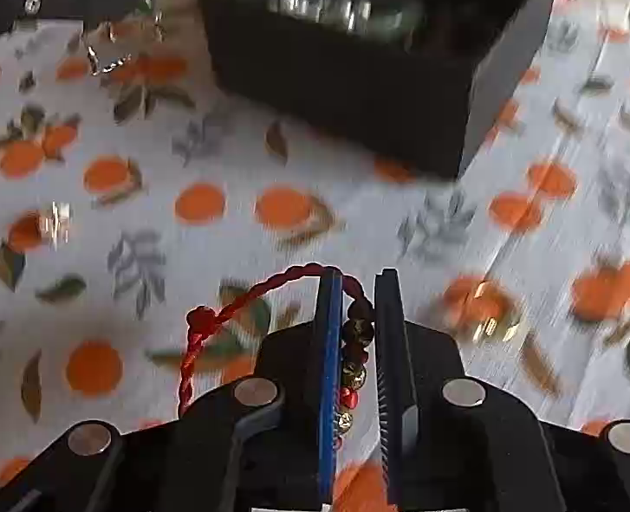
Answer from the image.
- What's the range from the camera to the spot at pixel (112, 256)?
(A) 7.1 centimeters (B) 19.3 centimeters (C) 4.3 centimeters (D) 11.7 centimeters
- B
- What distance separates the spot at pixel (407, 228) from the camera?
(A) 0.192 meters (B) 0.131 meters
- A
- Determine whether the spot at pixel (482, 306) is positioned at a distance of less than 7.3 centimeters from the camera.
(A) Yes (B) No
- B
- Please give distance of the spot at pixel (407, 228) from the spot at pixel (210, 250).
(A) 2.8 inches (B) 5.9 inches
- A
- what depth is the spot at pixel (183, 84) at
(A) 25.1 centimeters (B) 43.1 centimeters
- A
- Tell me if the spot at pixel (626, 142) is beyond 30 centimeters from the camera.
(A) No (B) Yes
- A
